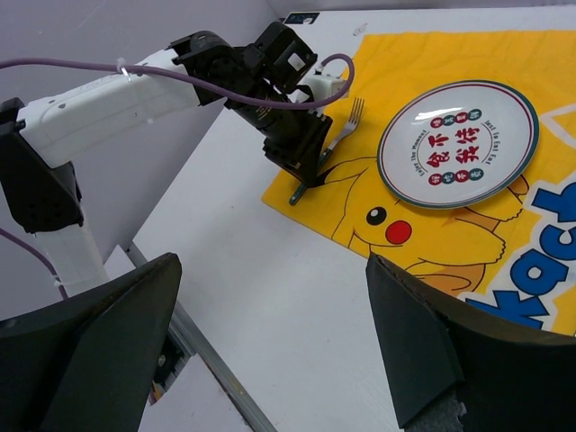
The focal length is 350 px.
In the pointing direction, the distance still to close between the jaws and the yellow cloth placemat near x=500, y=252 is 14.4 cm.
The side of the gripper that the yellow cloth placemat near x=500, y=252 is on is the right.
